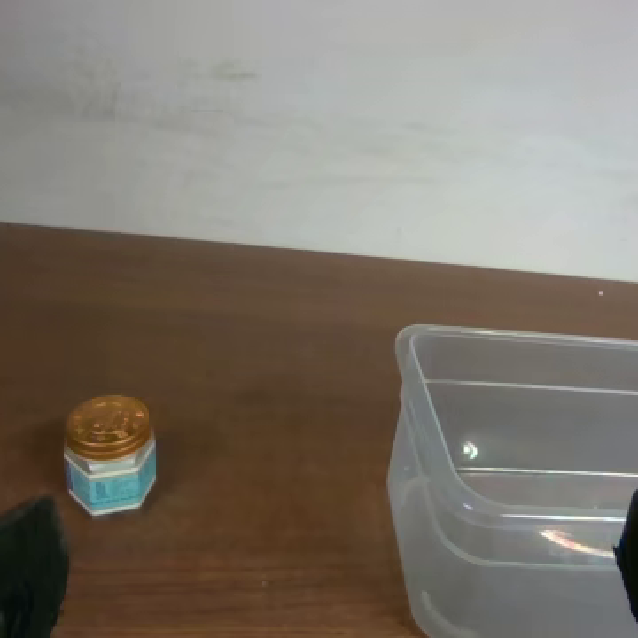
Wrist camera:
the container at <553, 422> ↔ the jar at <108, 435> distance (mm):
253
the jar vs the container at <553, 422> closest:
jar
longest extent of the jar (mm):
59
